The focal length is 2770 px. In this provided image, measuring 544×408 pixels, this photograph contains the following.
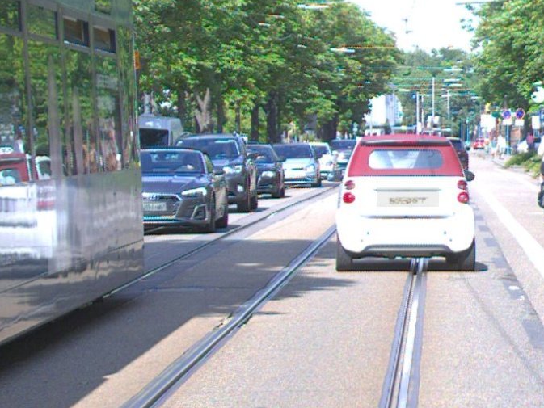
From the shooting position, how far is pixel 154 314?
2401cm

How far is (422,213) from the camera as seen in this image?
30.4m

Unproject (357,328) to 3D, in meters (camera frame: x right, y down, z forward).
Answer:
(0.67, 0.97, 21.70)

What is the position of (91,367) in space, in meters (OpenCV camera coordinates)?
(-1.20, 1.08, 18.64)

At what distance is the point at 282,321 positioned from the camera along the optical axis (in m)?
23.1

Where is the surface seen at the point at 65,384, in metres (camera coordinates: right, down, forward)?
(-1.26, 1.11, 17.17)

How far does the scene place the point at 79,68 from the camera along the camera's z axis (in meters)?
20.0

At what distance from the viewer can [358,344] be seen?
65.7 ft

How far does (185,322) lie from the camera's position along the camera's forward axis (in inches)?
901

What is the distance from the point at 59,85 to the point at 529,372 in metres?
3.78

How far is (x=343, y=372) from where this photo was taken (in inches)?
700

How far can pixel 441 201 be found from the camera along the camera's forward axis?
30.3 m

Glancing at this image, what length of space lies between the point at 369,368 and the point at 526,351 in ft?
6.10

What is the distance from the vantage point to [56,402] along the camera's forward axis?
16089 millimetres
